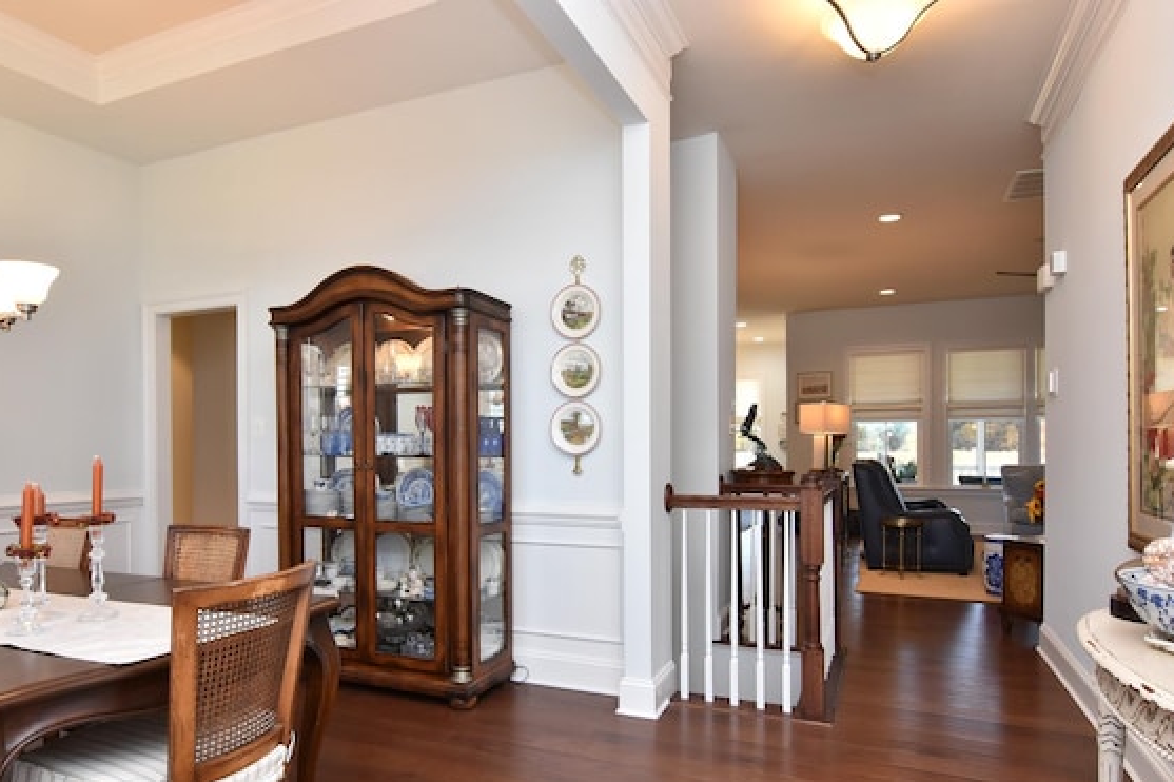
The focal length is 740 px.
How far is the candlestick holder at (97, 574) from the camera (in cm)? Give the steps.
Opposite edges: (103, 514), (97, 621)
Physical size ≈ 28.6 cm
Size in the image = √((103 - 97)² + (621 - 514)²) = 107 px
Distance = focal length × physical size / size in the image = 740 × 28.6 / 107 = 197.8 cm
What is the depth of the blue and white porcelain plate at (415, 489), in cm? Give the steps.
Opposite edges: (419, 466), (419, 507)
Physical size ≈ 18.7 cm
Size in the image = 507 - 466 = 41 px
Distance = focal length × physical size / size in the image = 740 × 18.7 / 41 = 337.5 cm
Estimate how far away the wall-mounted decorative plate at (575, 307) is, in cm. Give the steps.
Opposite edges: (575, 283), (575, 339)
Physical size ≈ 26.8 cm
Size in the image = 339 - 283 = 56 px
Distance = focal length × physical size / size in the image = 740 × 26.8 / 56 = 354.1 cm
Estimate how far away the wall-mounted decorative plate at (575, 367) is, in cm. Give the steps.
Opposite edges: (575, 342), (575, 398)
Physical size ≈ 26.5 cm
Size in the image = 398 - 342 = 56 px
Distance = focal length × physical size / size in the image = 740 × 26.5 / 56 = 350.2 cm
